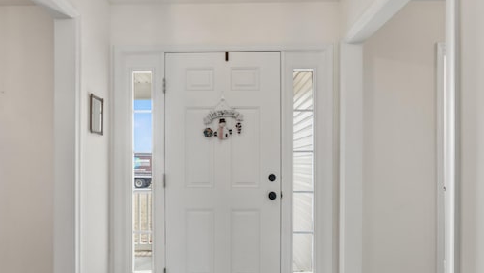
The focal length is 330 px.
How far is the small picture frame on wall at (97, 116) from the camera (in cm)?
237.4
